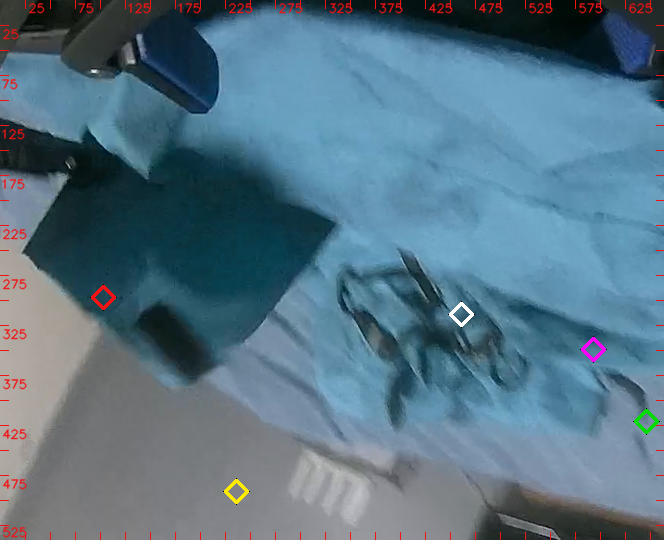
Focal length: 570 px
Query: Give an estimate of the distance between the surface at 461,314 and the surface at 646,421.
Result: 23.6 centimeters
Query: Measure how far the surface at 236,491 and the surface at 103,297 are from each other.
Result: 218.7 centimeters
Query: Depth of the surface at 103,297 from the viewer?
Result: 30.7 centimeters
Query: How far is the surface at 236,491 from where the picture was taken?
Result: 227.3 centimeters
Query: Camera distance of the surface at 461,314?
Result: 49.6 centimeters
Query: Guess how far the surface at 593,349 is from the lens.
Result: 38.7 centimeters
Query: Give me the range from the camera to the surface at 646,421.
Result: 50.9 centimeters
